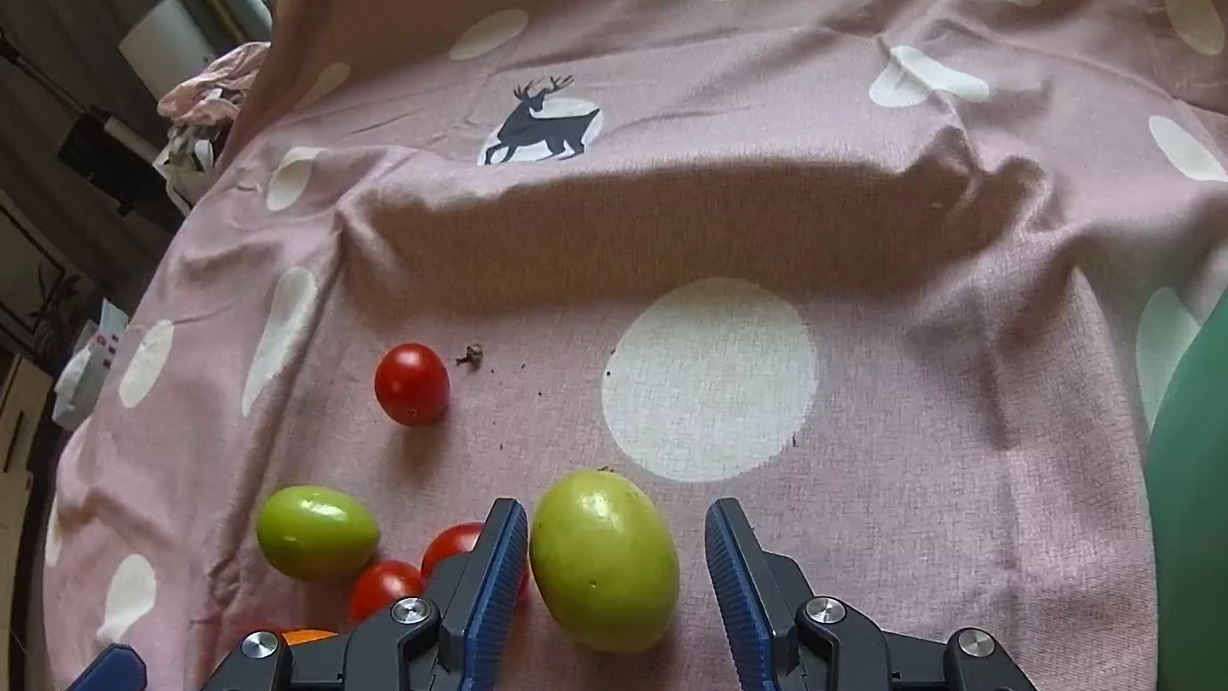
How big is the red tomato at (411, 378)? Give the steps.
Real size ≈ 2.8 cm
Opposite edges: (411, 342), (411, 425)
Size in pixels = 425 − 342 = 83 px
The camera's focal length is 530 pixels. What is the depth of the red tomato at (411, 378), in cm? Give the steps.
Depth = focal length × real size ÷ size in pixels = 530 × 2.8 ÷ 83 = 17.9 cm
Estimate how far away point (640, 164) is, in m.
0.170
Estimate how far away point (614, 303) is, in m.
0.184
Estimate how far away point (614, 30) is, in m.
0.282
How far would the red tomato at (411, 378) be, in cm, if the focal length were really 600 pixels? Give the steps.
Depth = focal length × real size ÷ size in pixels = 600 × 2.8 ÷ 83 = 20.2 cm
